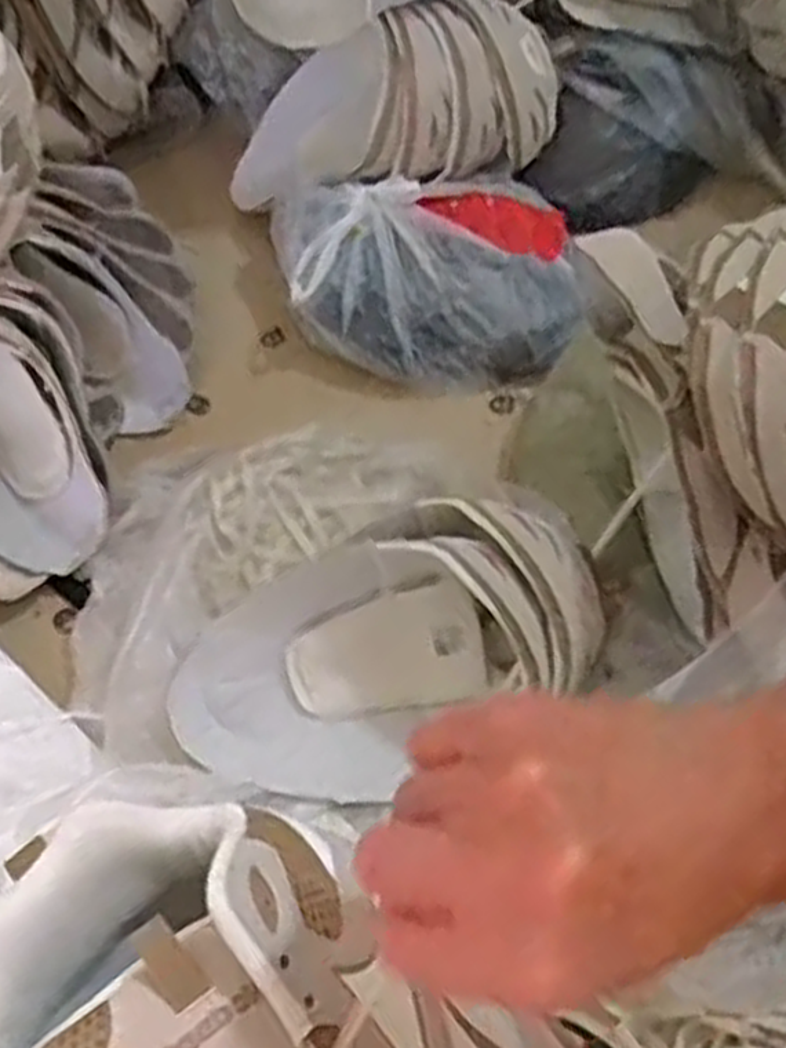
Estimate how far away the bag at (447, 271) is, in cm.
98.1
